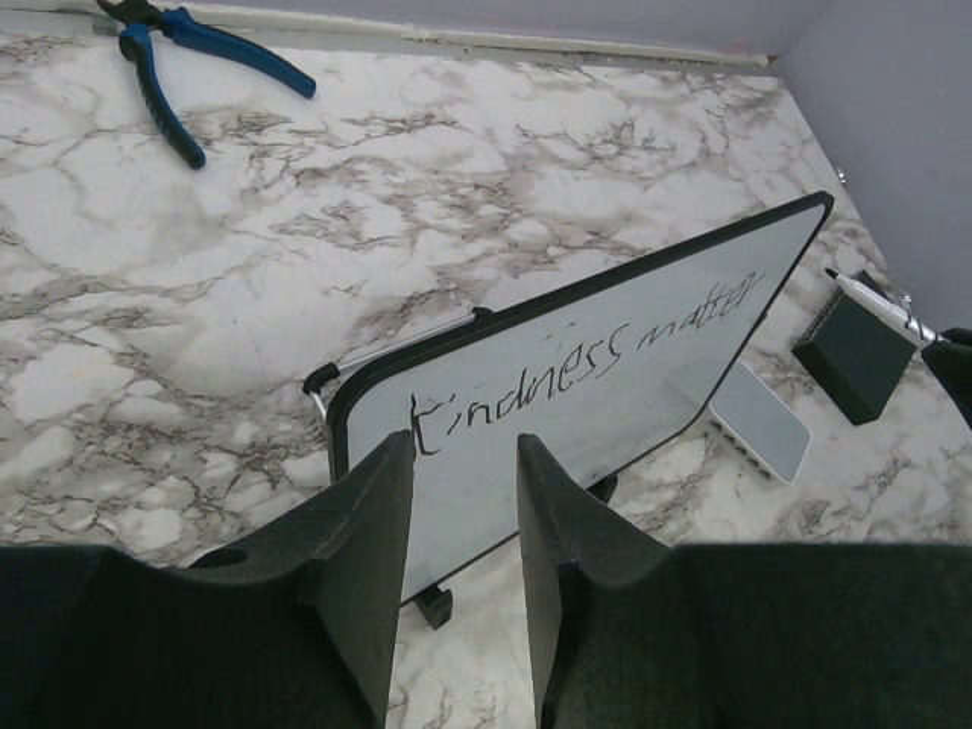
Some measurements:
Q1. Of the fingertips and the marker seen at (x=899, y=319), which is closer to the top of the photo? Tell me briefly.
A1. The marker seen at (x=899, y=319) is closer to the top edge than the fingertips.

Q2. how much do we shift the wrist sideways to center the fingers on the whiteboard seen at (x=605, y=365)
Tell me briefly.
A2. Just about 62 mm right.

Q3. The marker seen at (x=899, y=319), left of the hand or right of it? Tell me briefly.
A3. Should be right.

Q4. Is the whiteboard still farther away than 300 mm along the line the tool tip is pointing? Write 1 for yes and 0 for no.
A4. 0

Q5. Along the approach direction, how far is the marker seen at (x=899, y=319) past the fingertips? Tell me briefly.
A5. Roughly 126 mm ahead of the tips.

